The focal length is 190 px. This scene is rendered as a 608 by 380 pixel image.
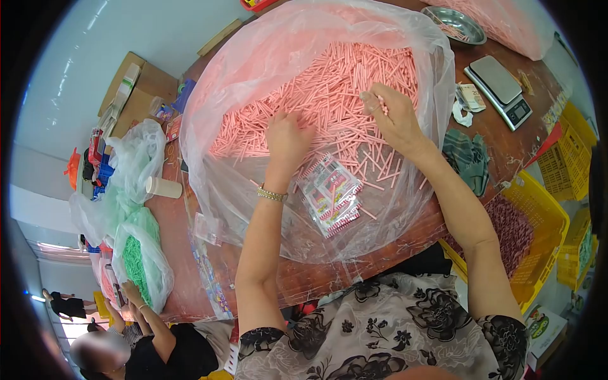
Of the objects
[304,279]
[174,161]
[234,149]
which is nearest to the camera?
[304,279]

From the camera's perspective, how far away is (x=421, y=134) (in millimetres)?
249

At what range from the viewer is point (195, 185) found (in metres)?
0.378

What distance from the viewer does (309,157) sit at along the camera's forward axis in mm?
416

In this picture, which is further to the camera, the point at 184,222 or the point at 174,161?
the point at 174,161

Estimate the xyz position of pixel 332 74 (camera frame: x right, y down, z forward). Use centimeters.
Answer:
(5.3, -25.9, 37.5)

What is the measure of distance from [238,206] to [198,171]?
13.3 cm

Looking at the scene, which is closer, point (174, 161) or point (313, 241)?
point (313, 241)

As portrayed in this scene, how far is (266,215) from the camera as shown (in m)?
0.323

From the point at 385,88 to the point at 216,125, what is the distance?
346mm

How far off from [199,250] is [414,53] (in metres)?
0.739

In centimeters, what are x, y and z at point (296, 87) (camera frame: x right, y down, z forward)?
(-2.9, -24.1, 40.9)

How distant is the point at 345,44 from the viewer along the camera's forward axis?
34.1 cm

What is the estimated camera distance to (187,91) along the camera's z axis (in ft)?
2.036

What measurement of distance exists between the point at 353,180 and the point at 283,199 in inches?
5.26

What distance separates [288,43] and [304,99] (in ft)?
0.471

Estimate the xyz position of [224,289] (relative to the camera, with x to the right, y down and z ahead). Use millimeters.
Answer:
(-235, 276, 455)

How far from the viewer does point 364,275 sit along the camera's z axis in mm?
339

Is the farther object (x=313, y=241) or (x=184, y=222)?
(x=184, y=222)

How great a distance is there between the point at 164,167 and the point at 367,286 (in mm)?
849

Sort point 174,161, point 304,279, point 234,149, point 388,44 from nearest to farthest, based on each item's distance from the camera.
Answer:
point 388,44
point 304,279
point 234,149
point 174,161

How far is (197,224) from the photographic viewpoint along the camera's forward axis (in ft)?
1.625

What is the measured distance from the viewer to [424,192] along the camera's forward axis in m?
0.320
